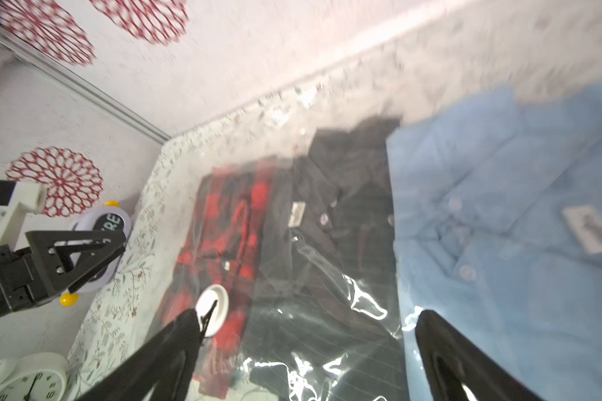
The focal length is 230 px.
Query: does the gripper need to shift left to line up with the red-and-black plaid shirt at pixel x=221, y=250
(yes/no)
Result: yes
Query: To center the gripper on the round white valve cap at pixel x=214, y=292, go left or right?
Result: left
Query: In the direction the gripper is pointing, how far off is the red-and-black plaid shirt?
Result: approximately 9.9 in
Query: Approach-axis distance from fingertips to the round white valve cap, please.
Result: approximately 7.6 in
